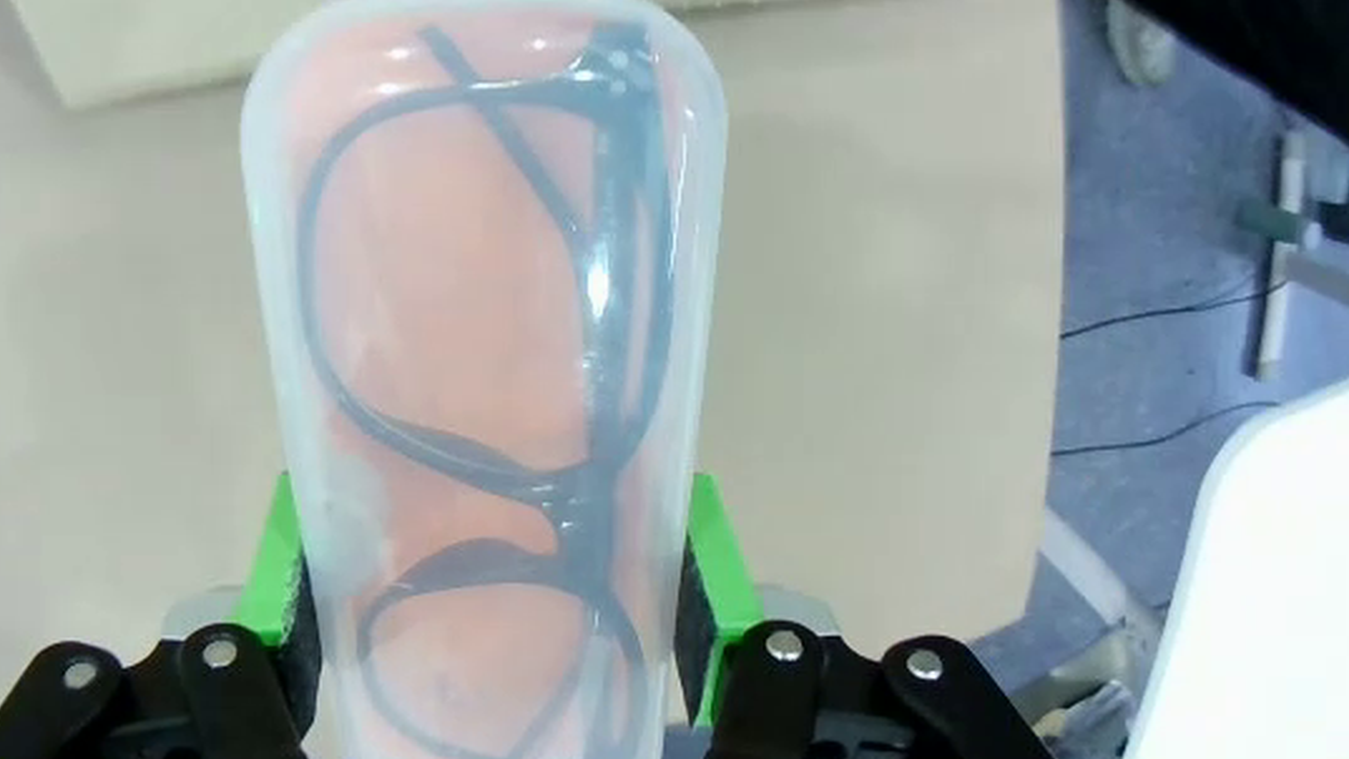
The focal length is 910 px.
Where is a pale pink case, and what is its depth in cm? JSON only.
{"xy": [488, 302], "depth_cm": 11.2}
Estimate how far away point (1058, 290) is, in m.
0.386
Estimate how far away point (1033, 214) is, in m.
0.373
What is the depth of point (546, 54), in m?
0.105
